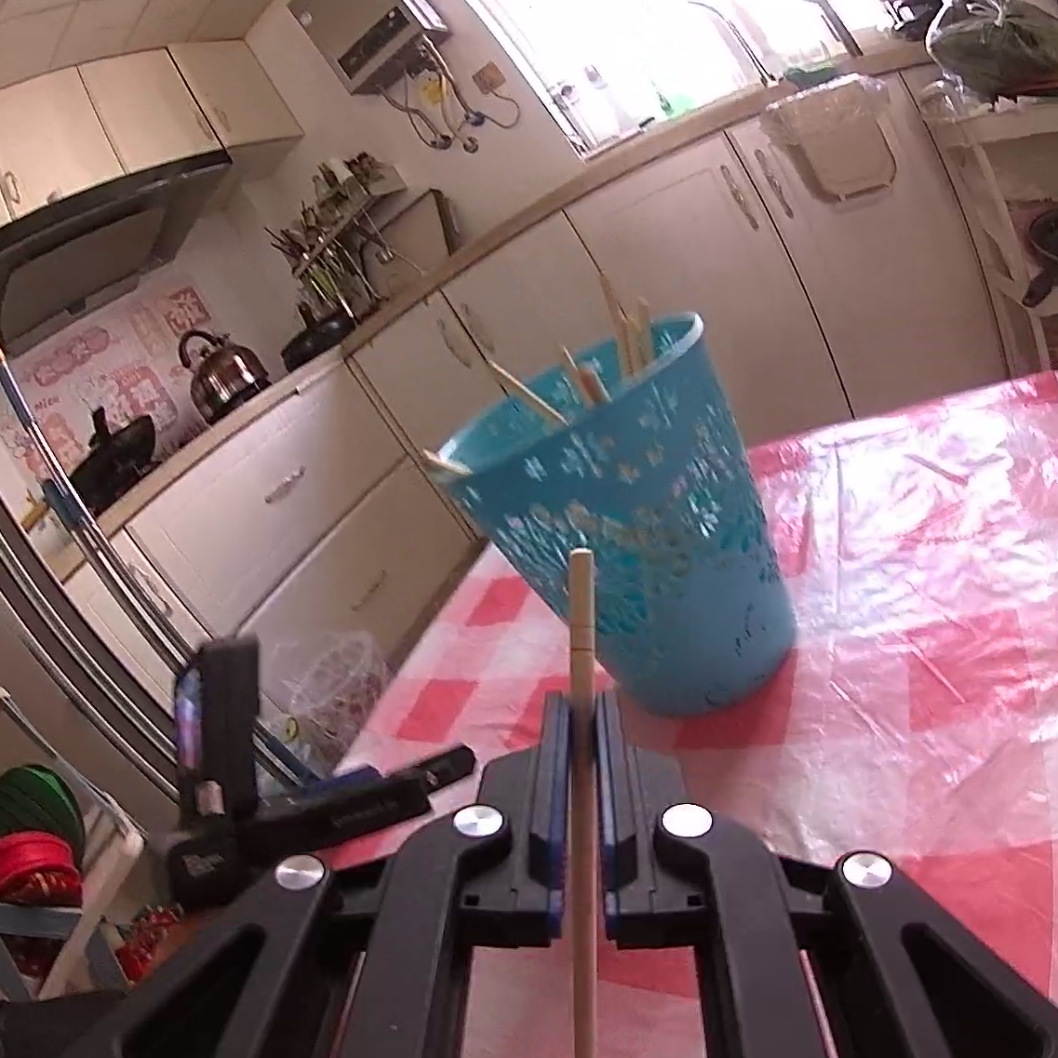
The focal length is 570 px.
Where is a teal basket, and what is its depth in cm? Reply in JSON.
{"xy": [648, 482], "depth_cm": 19.7}
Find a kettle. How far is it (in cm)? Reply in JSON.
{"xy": [229, 377], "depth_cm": 130.9}
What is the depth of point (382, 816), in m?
0.212
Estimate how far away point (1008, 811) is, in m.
0.141
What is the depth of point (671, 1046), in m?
0.139
